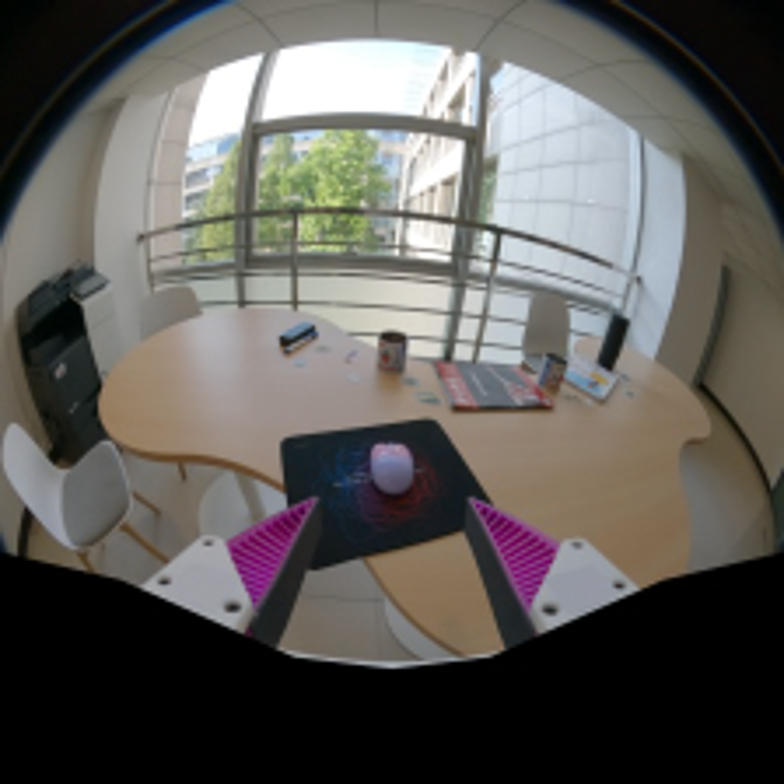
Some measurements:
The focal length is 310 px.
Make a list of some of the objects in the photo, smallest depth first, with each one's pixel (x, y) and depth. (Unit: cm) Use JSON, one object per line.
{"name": "white computer mouse", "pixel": [390, 463], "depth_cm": 43.3}
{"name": "black mouse pad", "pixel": [330, 467], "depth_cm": 47.3}
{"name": "mug", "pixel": [390, 344], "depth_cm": 70.8}
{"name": "red and black magazine", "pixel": [467, 383], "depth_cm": 73.2}
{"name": "mug", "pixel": [551, 372], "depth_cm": 73.5}
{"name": "black stapler", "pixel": [299, 334], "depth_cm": 83.4}
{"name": "black cylindrical speaker", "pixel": [614, 337], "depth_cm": 88.4}
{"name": "white chair", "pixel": [166, 306], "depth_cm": 116.8}
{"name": "white chair", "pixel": [547, 330], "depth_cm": 162.1}

